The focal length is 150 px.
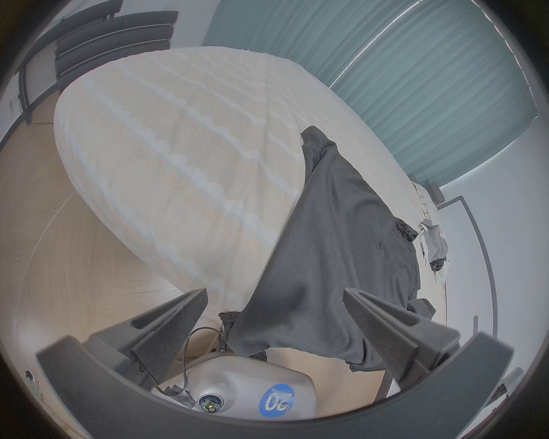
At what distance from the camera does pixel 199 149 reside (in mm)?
152

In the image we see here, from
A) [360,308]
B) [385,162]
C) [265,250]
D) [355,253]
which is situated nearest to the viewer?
[360,308]

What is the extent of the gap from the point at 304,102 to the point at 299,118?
150 millimetres

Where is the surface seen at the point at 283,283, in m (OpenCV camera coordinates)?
(0.010, 0.064, 0.140)

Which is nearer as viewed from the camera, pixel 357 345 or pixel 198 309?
pixel 198 309

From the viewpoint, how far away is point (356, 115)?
2.969ft

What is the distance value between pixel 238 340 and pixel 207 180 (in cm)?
17.9

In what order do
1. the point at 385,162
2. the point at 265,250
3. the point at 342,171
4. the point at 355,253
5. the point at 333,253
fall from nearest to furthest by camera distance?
1. the point at 265,250
2. the point at 333,253
3. the point at 355,253
4. the point at 342,171
5. the point at 385,162

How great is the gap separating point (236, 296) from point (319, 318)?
0.10 metres

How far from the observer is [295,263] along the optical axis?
15.3 cm

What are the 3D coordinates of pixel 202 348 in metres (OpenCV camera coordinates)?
(-0.235, 0.425, 0.362)

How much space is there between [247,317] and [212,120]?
0.25 metres

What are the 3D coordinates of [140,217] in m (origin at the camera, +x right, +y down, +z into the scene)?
(-0.127, -0.002, 0.112)

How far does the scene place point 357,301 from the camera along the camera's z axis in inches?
2.81

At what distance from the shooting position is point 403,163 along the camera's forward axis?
1278mm

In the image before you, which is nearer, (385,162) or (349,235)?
(349,235)

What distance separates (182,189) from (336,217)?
20.3 cm

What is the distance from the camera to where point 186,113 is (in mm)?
160

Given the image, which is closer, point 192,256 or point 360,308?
point 360,308

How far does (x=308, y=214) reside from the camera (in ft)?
0.60

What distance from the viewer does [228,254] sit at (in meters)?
0.14

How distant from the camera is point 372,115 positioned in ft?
3.67

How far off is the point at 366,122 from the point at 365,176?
138.7cm
